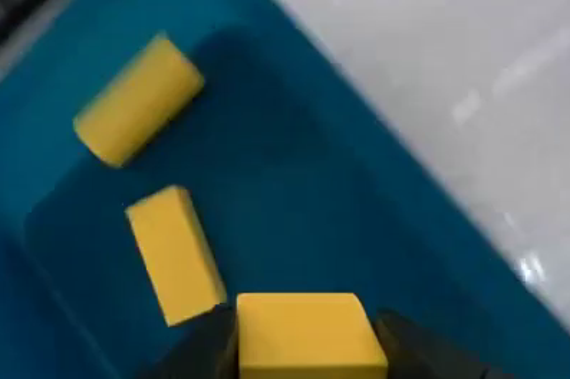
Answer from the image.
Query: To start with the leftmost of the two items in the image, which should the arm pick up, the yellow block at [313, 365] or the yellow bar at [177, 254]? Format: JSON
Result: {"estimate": "the yellow bar"}
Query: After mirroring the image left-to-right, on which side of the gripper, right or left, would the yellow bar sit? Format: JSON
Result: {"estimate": "right"}
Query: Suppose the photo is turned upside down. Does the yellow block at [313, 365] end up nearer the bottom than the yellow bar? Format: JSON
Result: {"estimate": "no"}
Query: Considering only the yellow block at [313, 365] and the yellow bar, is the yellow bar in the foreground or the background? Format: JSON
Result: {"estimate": "the background"}
